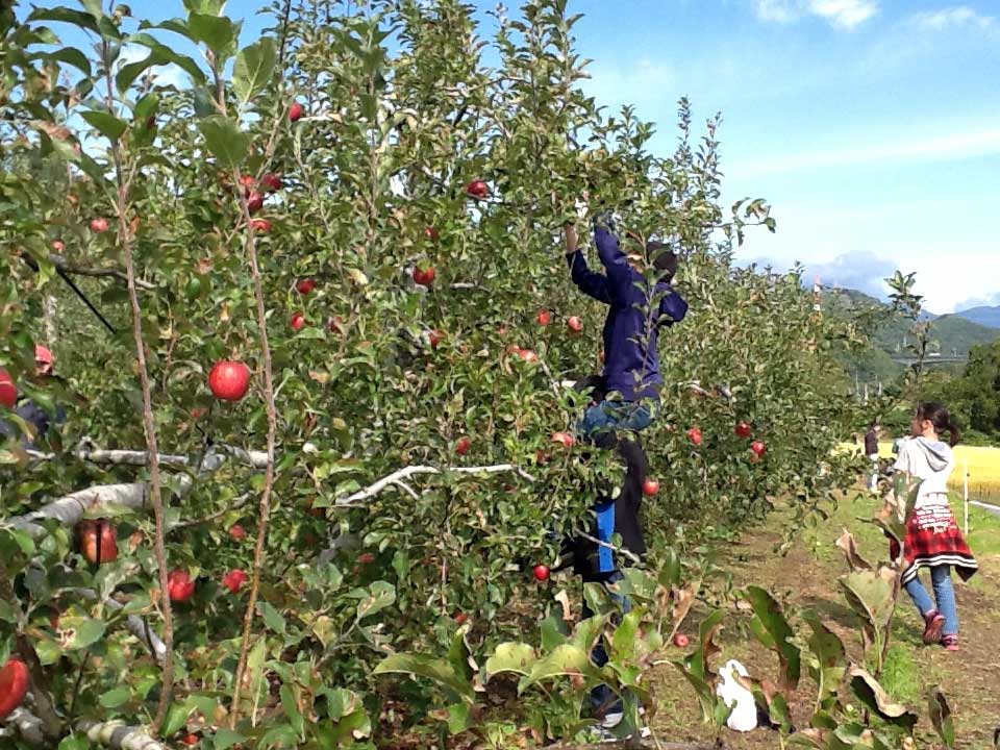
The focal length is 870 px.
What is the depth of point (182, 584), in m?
1.828
